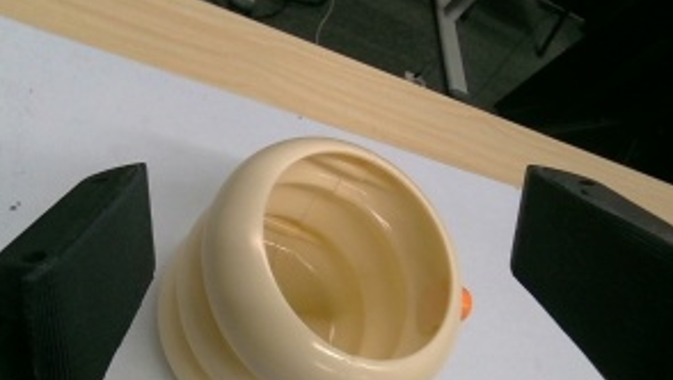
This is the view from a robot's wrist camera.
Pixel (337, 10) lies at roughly 1.515 m from the camera.
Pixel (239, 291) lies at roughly 0.150 m from the camera.
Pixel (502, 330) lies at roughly 0.333 m from the camera.
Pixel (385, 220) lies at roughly 0.218 m from the camera.
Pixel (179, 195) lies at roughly 0.259 m from the camera.
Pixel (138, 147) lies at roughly 0.259 m from the camera.
